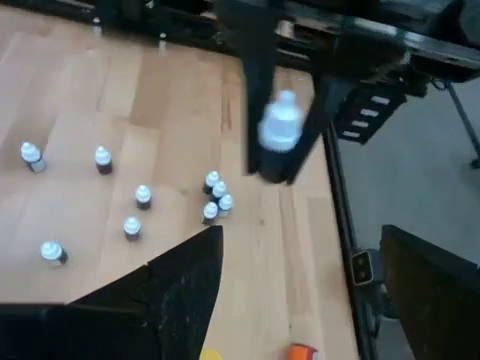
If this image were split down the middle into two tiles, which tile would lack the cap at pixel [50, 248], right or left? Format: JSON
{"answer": "right"}
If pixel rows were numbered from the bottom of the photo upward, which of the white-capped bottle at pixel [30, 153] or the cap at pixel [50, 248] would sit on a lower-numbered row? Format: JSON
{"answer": "the cap"}
